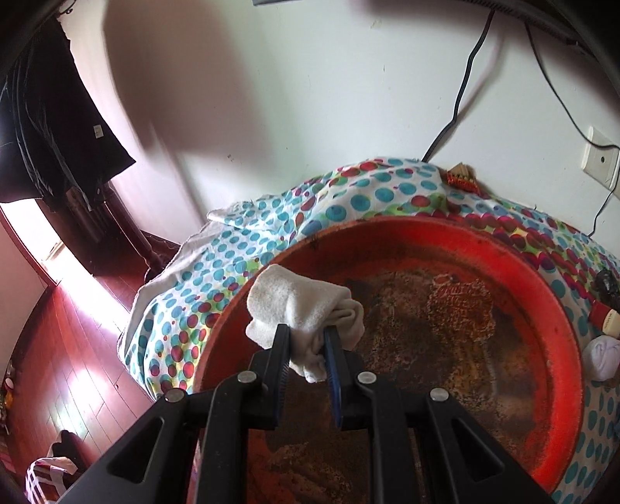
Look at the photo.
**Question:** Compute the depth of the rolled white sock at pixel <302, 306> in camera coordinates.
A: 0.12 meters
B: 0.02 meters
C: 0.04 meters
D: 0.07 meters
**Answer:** A

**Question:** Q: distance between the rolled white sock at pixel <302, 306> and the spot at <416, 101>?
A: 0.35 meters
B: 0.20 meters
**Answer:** A

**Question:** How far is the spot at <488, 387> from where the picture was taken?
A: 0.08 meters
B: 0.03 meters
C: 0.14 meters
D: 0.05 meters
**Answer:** C

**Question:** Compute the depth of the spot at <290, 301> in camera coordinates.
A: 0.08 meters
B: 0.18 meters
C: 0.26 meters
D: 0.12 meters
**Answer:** D

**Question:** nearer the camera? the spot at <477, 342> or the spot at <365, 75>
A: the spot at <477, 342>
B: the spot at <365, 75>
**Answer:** A

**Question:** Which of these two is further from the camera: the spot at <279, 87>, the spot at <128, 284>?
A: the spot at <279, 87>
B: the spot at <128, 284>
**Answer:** B

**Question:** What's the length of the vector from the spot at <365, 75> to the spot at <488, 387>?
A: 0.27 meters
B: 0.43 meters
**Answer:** B

